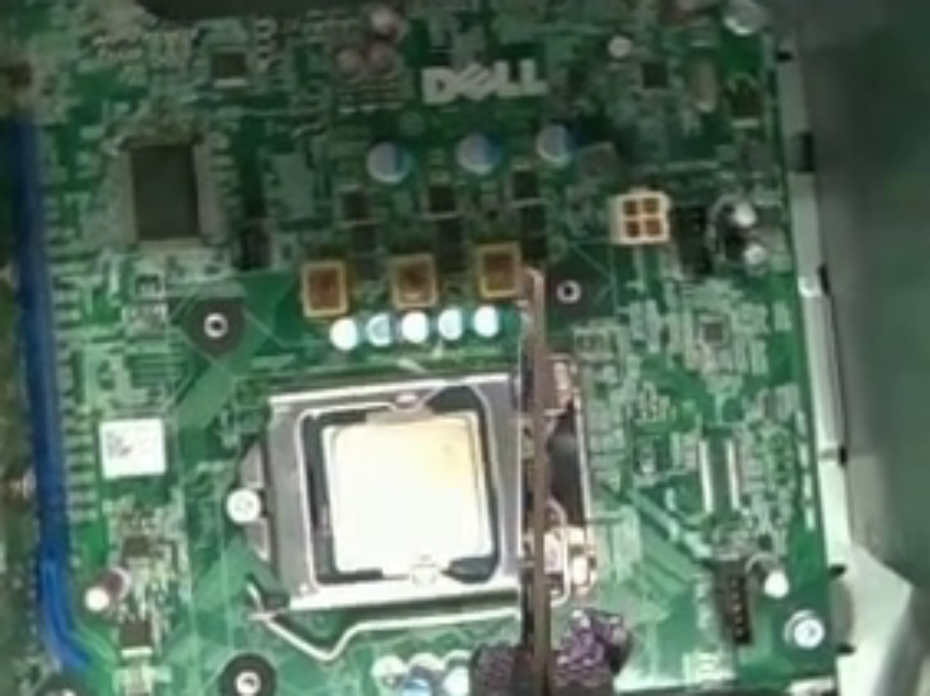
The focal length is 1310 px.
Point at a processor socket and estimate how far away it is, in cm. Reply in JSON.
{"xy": [390, 476], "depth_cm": 27.0}
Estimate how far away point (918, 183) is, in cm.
23.3
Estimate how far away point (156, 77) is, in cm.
27.8
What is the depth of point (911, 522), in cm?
25.1
